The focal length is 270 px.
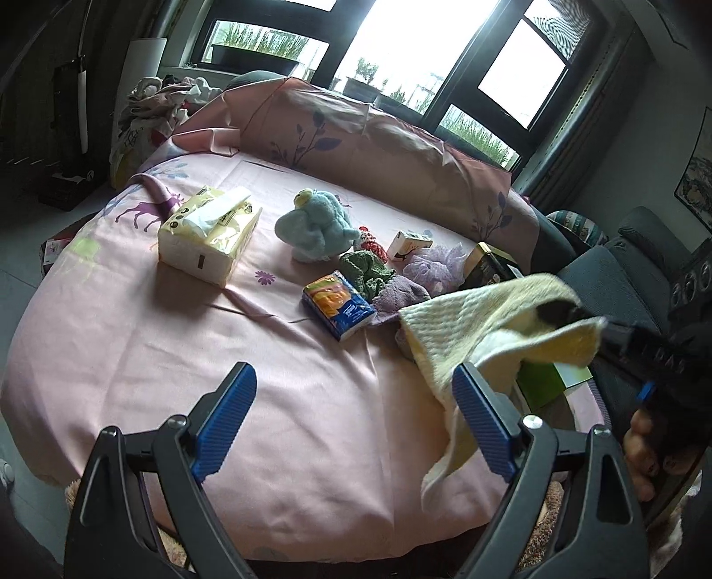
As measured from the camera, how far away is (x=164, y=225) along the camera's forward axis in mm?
223

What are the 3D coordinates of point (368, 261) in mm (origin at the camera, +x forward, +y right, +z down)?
(361, 16, -40)

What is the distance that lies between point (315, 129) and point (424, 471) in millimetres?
686

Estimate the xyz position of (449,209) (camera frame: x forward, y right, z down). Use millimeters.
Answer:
(722, 264, -234)

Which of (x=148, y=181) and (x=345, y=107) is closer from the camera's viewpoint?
(x=148, y=181)

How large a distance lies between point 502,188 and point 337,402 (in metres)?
0.798

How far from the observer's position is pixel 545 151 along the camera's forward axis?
1.114 metres

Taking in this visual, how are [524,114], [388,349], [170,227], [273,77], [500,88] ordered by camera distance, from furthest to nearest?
[524,114] > [500,88] > [273,77] > [388,349] > [170,227]

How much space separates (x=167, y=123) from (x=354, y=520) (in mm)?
733

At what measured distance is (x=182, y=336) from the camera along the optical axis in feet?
0.689

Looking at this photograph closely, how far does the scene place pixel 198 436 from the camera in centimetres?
6.3

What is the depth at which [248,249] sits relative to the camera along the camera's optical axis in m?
0.334

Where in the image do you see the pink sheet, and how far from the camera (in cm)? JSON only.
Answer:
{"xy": [178, 334], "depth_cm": 20.9}

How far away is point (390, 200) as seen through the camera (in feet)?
2.214

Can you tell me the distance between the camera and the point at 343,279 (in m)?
0.321

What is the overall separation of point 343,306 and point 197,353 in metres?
0.160

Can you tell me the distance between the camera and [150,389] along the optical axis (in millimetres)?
161

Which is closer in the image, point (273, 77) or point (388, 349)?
point (388, 349)
